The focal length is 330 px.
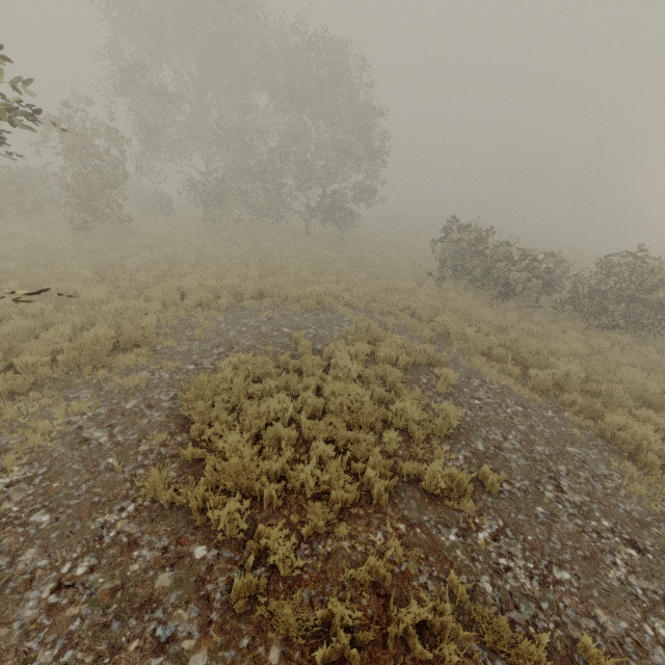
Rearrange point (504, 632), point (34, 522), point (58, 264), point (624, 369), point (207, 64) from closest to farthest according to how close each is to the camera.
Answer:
point (504, 632) < point (34, 522) < point (624, 369) < point (58, 264) < point (207, 64)

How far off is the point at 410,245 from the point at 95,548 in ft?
90.2

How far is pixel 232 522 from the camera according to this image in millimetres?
4484

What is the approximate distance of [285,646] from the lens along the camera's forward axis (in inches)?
138

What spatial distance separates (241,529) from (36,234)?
18453mm

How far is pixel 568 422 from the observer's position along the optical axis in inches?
313

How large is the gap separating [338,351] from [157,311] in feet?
19.4

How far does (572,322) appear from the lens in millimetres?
13234

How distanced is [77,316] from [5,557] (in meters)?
5.92

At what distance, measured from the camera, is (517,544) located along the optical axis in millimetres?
4898

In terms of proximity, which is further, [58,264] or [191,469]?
[58,264]

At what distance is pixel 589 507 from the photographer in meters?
5.70

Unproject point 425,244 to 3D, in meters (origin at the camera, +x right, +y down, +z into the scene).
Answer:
(8.32, -7.86, 29.75)

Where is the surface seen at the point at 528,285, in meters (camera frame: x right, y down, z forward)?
(8.73, -2.11, 14.81)

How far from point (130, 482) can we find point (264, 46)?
23.7 metres

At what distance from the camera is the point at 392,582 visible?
4215 millimetres

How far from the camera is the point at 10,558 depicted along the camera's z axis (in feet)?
12.9

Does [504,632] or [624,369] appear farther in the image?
[624,369]

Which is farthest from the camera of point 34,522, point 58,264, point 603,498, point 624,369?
point 58,264

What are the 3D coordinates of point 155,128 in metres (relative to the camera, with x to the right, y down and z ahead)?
(-10.25, -11.81, 19.23)

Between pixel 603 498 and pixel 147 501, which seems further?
pixel 603 498

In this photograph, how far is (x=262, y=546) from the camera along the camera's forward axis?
14.0ft

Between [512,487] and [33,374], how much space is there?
9792 mm
